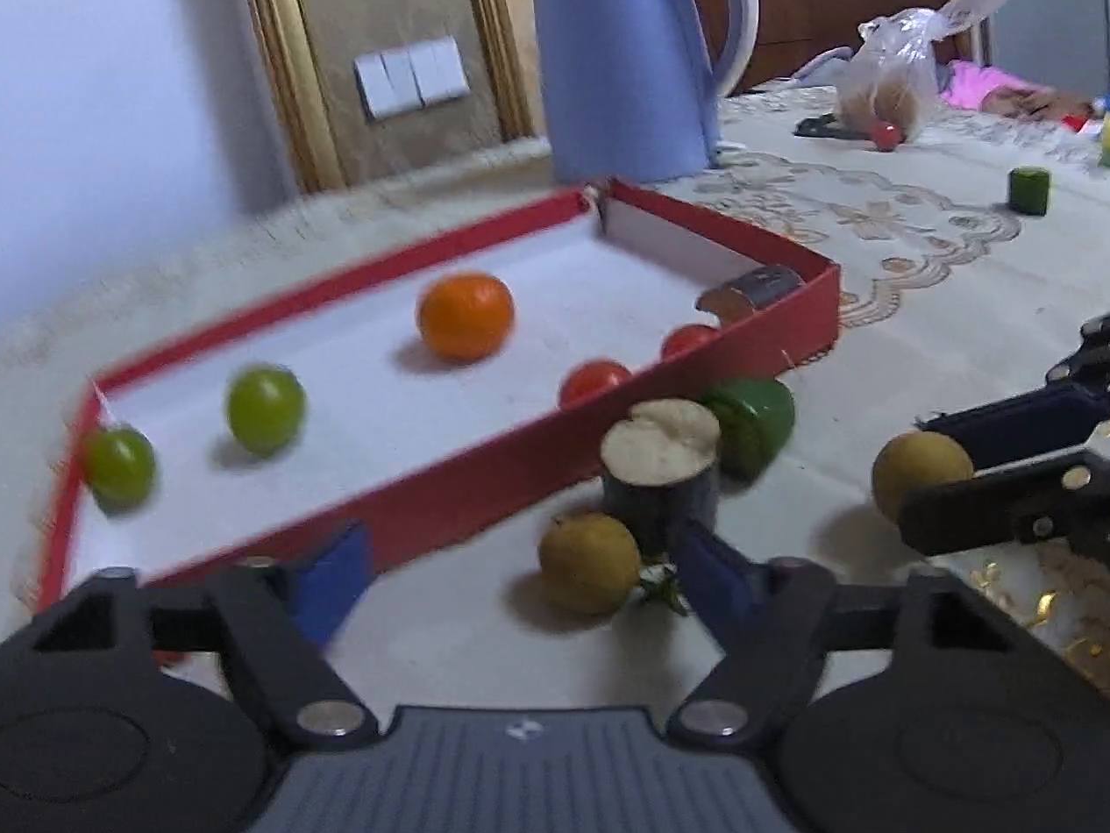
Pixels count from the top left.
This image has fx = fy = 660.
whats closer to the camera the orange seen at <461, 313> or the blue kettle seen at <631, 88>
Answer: the orange
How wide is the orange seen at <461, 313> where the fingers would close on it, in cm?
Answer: 4.3cm
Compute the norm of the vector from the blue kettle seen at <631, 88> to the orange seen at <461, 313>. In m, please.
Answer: 0.292m
